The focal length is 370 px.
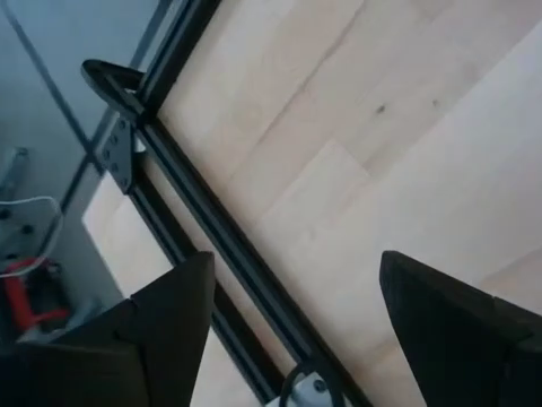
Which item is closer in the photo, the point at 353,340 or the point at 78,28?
the point at 353,340

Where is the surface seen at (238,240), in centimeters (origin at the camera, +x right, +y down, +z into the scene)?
(-2.7, 3.1, 30.5)

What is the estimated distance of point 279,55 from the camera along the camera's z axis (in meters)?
0.288

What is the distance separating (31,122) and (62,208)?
0.656m

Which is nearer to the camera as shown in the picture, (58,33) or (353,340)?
(353,340)

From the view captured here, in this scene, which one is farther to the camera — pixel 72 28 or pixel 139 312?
pixel 72 28

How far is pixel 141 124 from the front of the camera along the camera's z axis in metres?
0.354

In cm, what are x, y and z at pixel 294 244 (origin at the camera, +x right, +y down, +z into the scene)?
(1.8, 3.3, 29.1)

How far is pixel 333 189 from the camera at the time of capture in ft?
0.883

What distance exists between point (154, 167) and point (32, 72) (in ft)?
8.177

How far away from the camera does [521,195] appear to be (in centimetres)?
20.6

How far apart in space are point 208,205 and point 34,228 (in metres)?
2.555

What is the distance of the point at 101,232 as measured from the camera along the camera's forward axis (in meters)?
0.439

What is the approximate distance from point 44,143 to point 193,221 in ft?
7.713

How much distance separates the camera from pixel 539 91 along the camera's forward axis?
0.651ft

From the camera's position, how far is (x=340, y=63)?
0.260 meters

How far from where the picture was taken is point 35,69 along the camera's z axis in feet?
7.401

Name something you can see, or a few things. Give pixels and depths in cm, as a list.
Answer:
- table [412,147]: 23.7 cm
